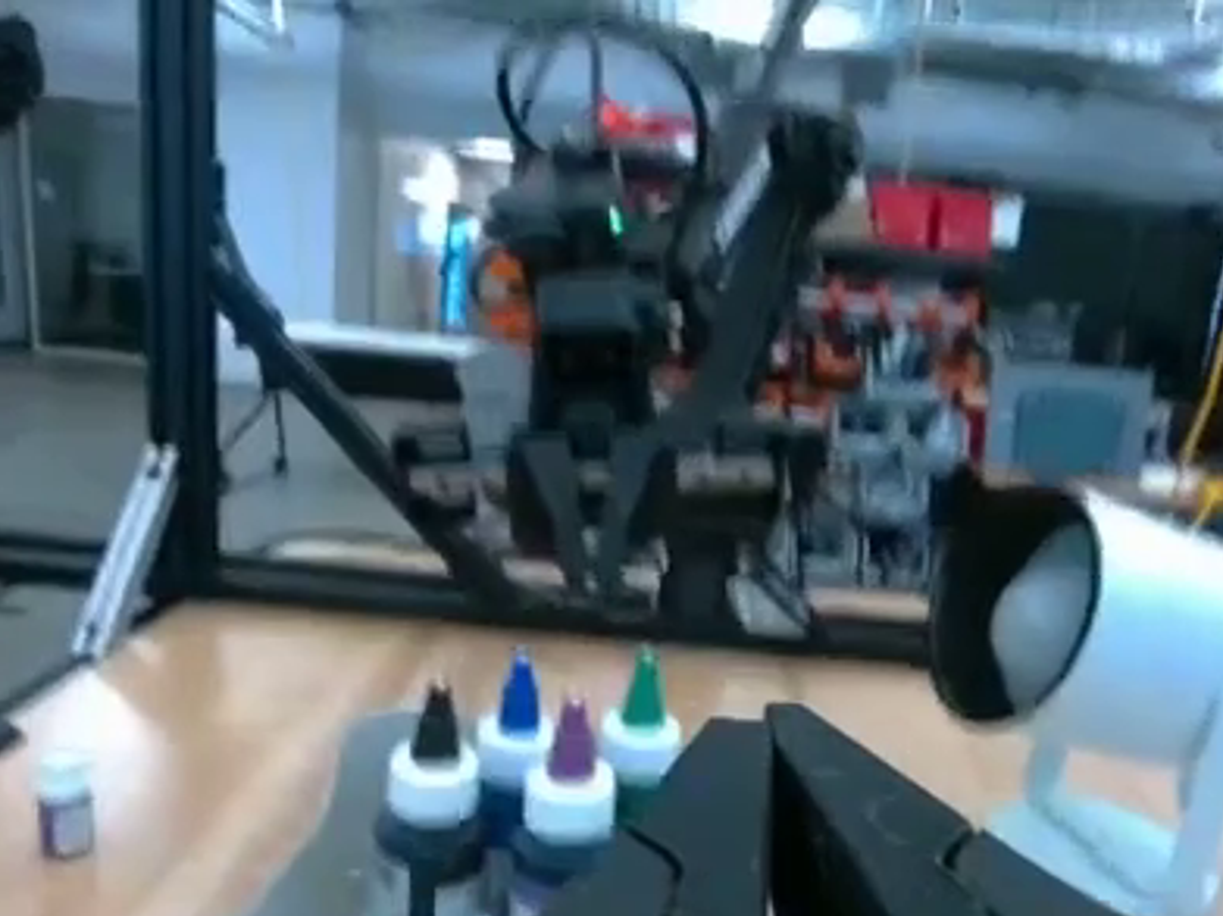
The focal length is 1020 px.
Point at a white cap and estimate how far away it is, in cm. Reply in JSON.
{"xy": [433, 792], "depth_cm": 30.1}
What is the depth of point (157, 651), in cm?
62.4
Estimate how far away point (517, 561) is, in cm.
81.2
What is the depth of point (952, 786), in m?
0.553
